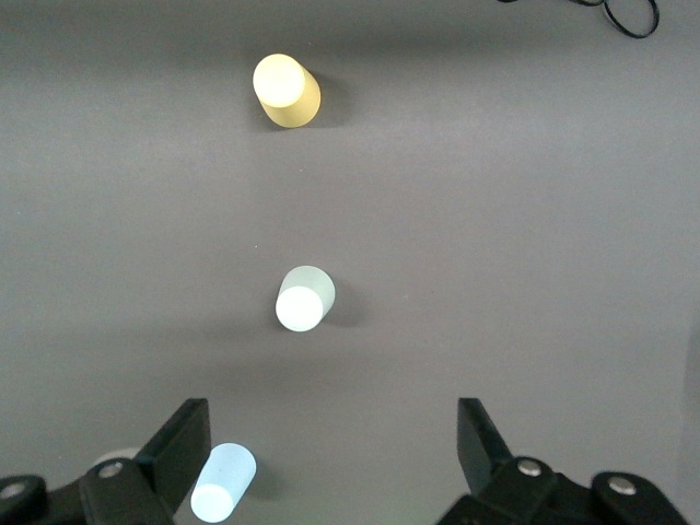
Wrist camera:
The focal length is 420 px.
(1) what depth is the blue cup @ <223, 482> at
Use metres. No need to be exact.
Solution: 0.56 meters
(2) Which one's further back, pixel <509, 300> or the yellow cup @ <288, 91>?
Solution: pixel <509, 300>
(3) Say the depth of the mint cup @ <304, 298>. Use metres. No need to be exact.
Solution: 0.50 meters
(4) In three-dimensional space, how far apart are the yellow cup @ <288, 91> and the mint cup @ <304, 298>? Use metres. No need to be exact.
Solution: 0.23 meters
